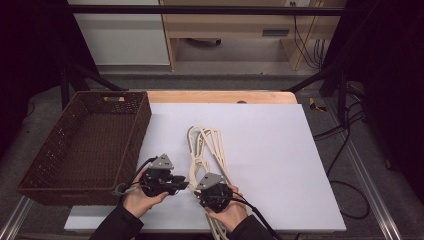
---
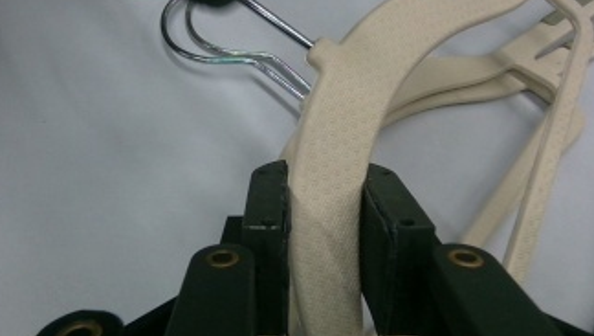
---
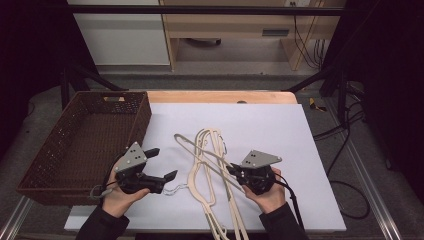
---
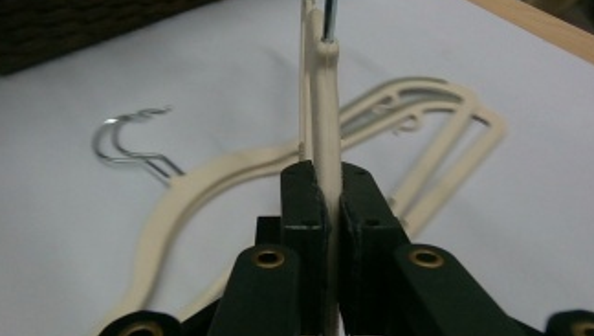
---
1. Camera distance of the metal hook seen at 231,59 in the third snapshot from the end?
6.3 inches
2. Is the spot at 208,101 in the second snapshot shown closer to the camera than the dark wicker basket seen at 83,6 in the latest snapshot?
yes
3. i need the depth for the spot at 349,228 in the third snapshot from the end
3.4 inches
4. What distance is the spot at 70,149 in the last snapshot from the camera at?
10.7 inches
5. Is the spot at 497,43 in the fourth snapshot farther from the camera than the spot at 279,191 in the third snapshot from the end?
yes
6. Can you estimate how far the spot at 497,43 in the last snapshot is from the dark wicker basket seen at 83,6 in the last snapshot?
14.6 inches
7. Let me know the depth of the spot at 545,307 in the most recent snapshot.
8.7 inches
